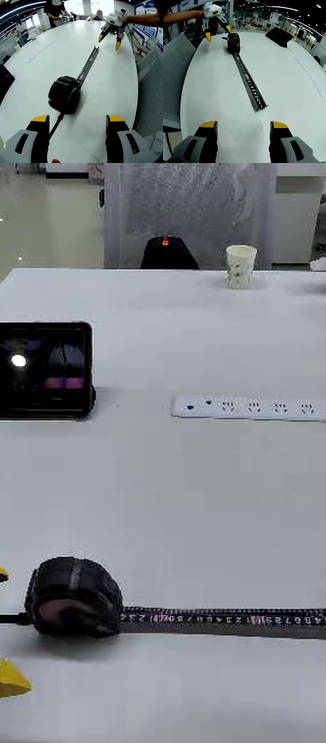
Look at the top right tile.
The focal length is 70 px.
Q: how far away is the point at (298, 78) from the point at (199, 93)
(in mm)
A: about 379 millimeters
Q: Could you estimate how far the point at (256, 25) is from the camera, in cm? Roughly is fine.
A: about 326 centimeters
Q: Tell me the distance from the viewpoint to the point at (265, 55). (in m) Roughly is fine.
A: about 0.32 meters
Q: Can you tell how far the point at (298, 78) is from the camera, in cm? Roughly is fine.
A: about 25 centimeters
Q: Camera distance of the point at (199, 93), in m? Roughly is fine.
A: about 0.17 meters
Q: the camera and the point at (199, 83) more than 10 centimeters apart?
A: yes
